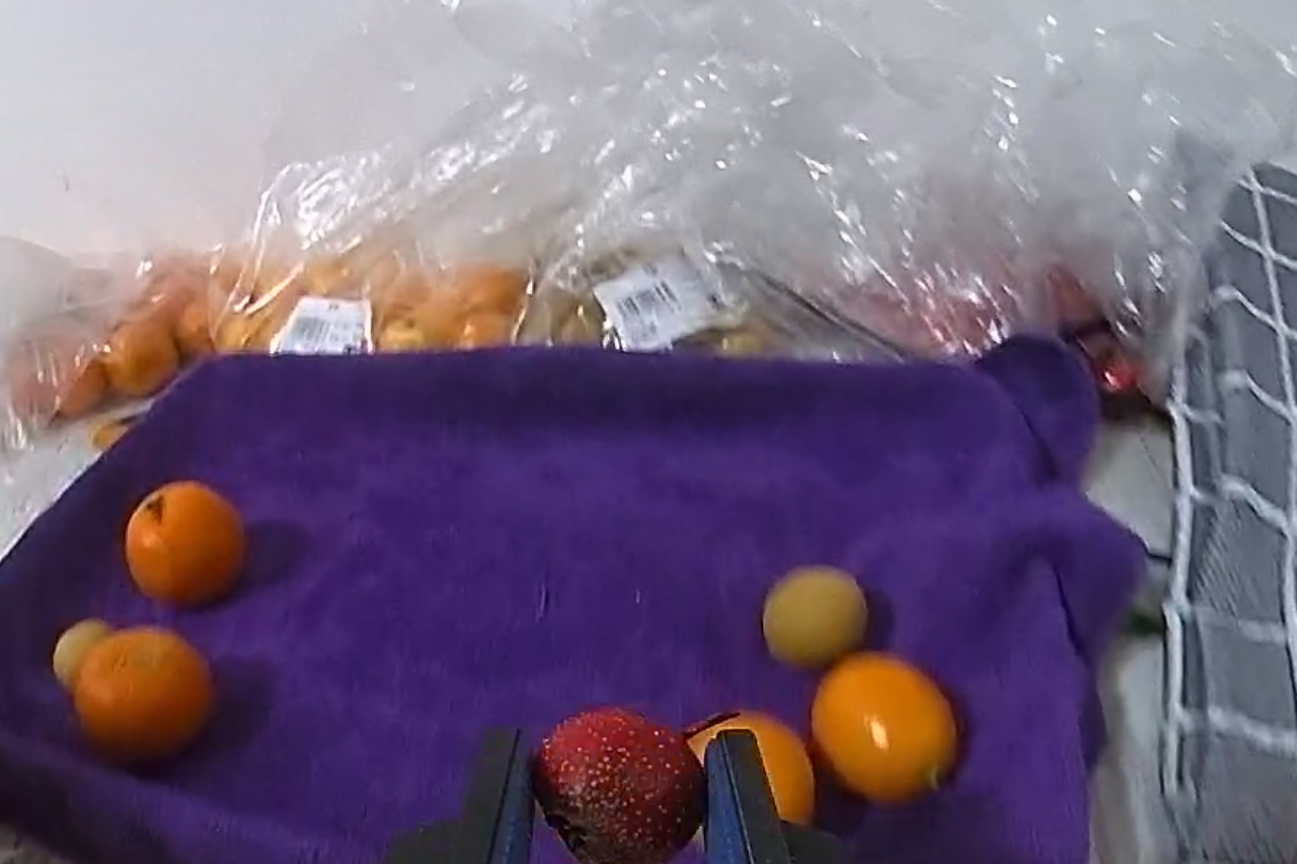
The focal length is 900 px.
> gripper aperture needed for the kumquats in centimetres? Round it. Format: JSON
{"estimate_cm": 3}
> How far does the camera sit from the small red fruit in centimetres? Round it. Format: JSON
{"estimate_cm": 12}
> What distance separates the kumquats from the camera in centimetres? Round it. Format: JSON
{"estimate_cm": 19}
